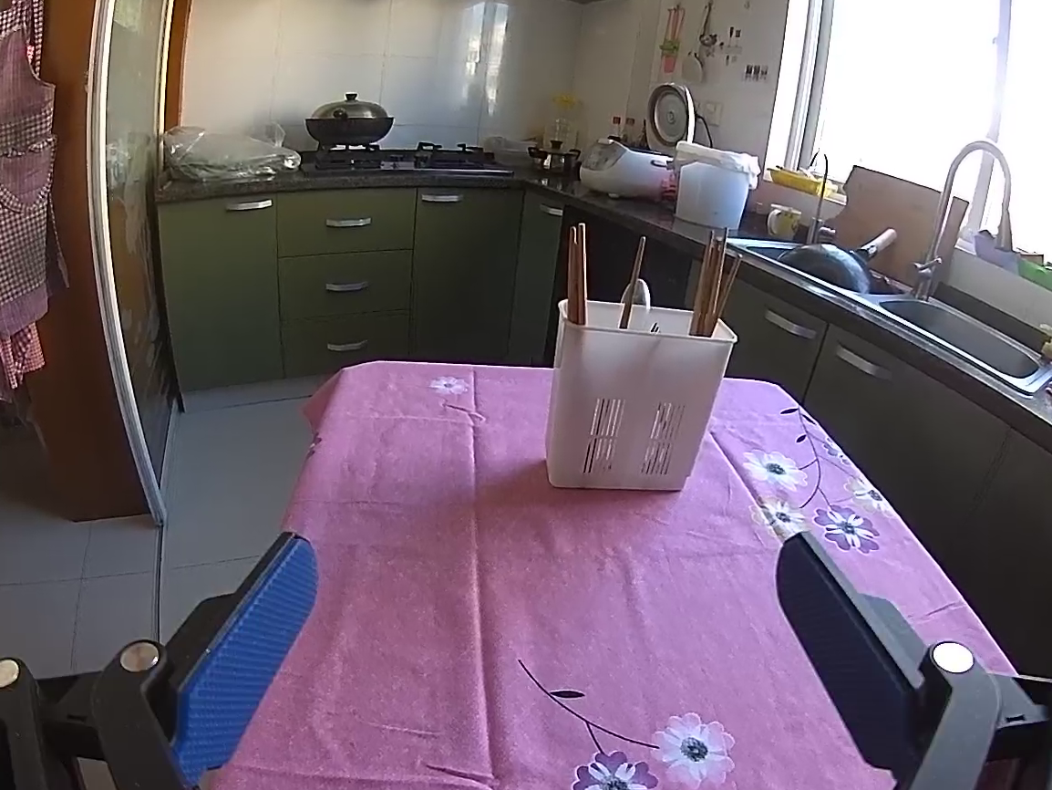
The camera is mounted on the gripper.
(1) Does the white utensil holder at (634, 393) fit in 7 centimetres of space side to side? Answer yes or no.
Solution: No.
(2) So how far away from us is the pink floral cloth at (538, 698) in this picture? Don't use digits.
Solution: Thirty centimetres.
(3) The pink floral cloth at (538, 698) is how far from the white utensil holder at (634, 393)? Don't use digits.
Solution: Twenty-five centimetres.
